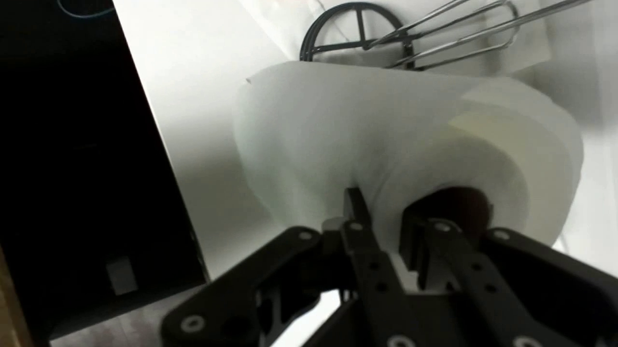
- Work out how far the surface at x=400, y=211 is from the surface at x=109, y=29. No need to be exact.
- Close to 114 cm.
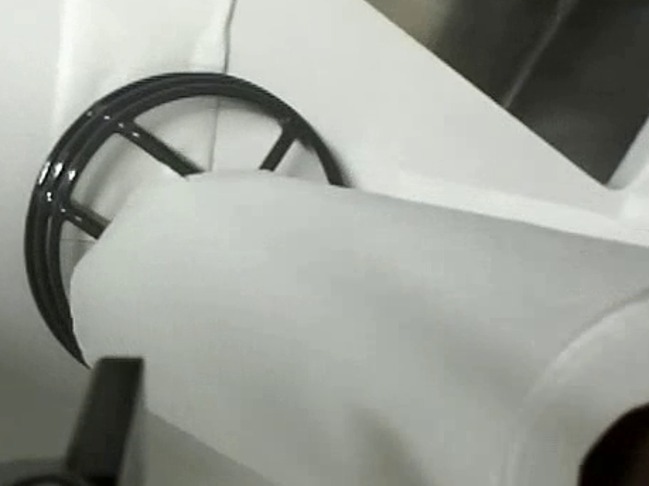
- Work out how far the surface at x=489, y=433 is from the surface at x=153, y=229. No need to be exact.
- Close to 21 cm.
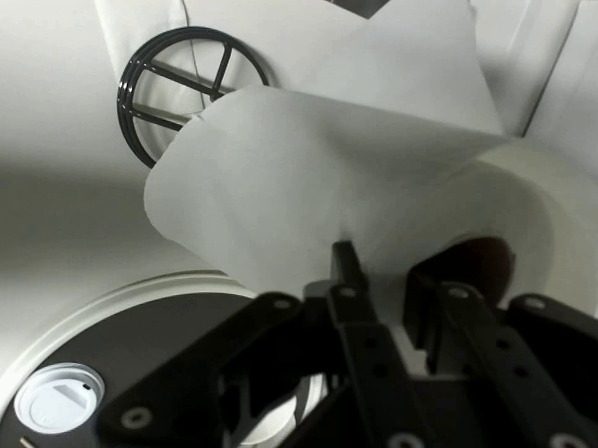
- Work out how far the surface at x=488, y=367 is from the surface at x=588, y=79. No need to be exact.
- Close to 52 cm.
